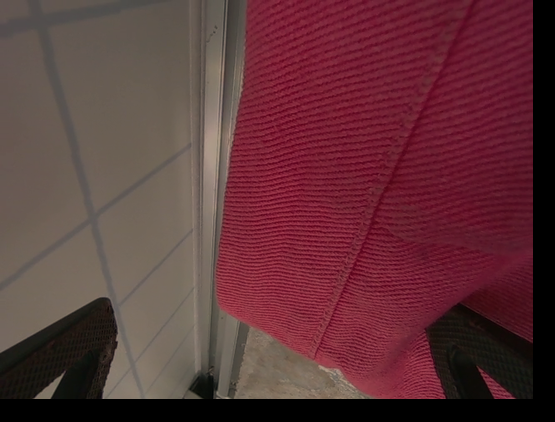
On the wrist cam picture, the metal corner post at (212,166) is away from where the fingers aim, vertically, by 1.1 cm up.
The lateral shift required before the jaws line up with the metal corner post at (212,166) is 3.1 cm left.
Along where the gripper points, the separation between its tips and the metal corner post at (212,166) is 9.4 cm.
